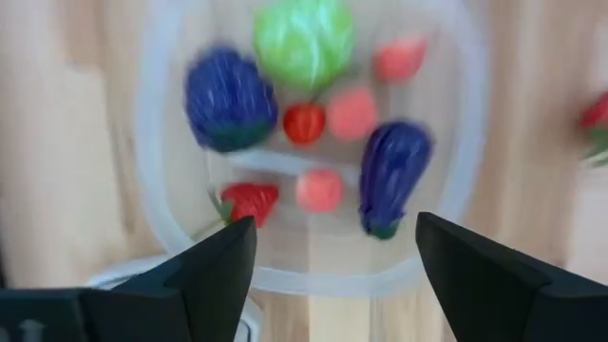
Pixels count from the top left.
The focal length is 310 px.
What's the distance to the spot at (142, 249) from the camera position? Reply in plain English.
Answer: Somewhere near 218 mm.
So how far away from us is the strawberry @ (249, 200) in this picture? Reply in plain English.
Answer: The depth is 175 mm.
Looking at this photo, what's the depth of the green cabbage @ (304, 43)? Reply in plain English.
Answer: That's 144 mm.
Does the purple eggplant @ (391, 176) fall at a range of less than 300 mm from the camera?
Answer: Yes.
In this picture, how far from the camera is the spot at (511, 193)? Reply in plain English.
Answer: About 199 mm from the camera.
